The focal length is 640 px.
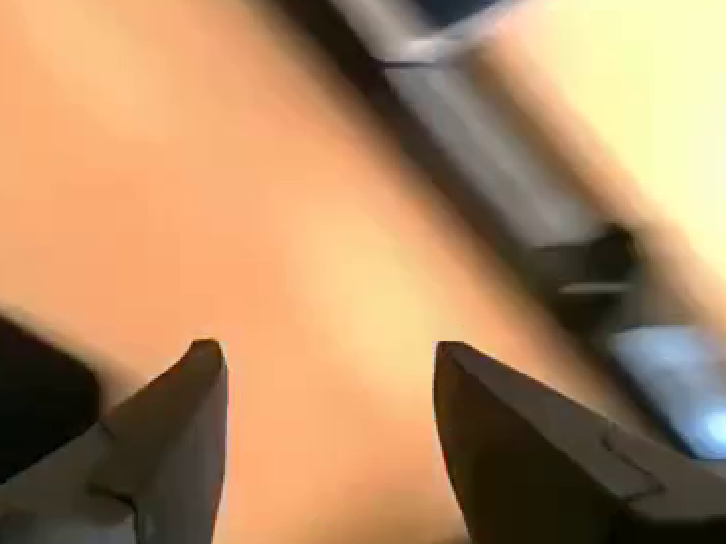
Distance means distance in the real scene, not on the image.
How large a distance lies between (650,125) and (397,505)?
249mm

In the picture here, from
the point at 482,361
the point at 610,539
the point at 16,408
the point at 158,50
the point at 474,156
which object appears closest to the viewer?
the point at 610,539

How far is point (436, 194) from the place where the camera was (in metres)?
0.304

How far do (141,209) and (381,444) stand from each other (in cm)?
12.3

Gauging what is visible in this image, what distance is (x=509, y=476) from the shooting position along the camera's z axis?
8.4 cm

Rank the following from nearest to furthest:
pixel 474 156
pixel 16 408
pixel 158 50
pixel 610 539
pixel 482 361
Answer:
pixel 610 539, pixel 482 361, pixel 16 408, pixel 158 50, pixel 474 156

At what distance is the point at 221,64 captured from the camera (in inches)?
10.25

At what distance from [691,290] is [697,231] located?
3.8 centimetres

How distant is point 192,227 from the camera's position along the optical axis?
0.228 metres

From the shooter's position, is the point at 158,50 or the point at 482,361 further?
the point at 158,50

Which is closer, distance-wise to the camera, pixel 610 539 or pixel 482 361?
pixel 610 539

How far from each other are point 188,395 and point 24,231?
0.476 ft

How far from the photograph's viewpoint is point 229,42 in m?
0.267

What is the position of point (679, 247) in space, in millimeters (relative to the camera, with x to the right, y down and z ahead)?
(169, -13, 374)

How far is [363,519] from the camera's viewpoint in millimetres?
228

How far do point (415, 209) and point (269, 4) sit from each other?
0.372 feet

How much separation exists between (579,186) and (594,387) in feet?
0.342

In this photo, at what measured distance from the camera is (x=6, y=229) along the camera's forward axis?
190mm

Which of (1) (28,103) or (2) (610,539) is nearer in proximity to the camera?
(2) (610,539)

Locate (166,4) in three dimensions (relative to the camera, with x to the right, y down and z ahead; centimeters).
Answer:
(-8.0, -11.0, 25.5)

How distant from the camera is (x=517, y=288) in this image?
31.3 cm

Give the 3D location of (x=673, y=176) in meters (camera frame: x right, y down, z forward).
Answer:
(0.165, -0.051, 0.371)

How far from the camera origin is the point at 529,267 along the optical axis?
1.036ft
